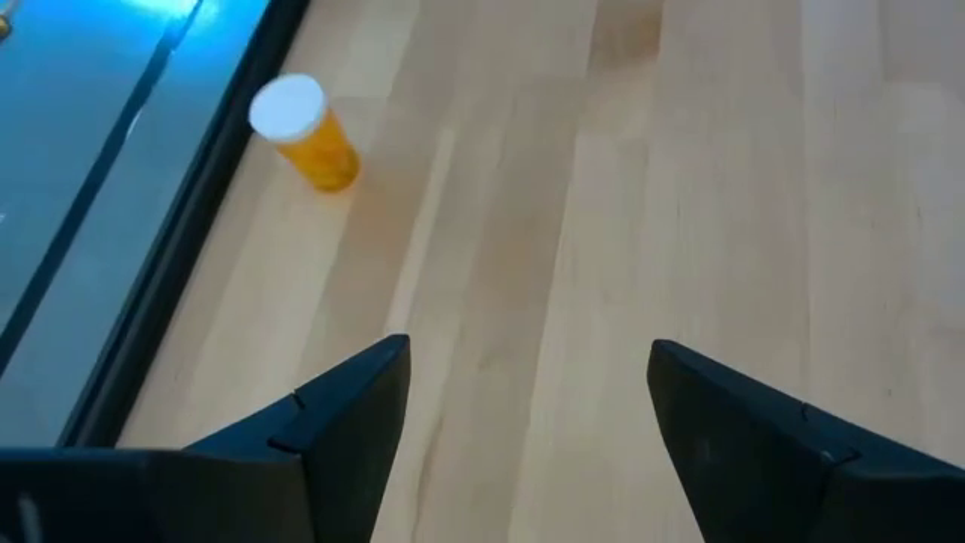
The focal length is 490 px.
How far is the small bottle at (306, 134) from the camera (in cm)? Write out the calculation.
Actual size ≈ 3.7 cm
Edge pixels: (285, 156), (330, 111)
Size in pixels = √((330 − 285)² + (156 − 111)²) = 64 px
Distance from the camera = focal length × actual size ÷ size in pixels = 490 × 3.7 ÷ 64 = 28.3 cm
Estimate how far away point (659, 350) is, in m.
0.101
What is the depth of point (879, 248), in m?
0.270
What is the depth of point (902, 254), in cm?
26.8
